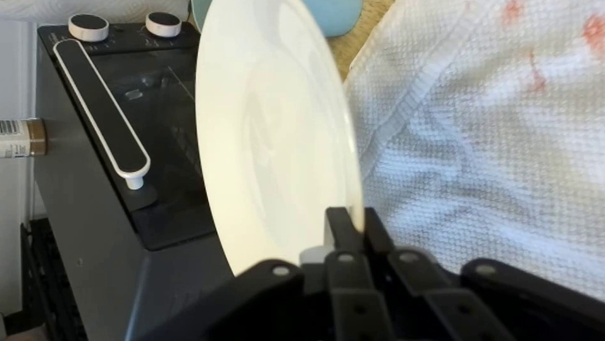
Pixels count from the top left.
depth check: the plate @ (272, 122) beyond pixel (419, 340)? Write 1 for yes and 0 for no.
1
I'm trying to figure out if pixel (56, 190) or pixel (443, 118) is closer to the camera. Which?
pixel (443, 118)
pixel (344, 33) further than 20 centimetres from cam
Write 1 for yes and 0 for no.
1
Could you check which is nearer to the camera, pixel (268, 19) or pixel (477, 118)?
pixel (268, 19)
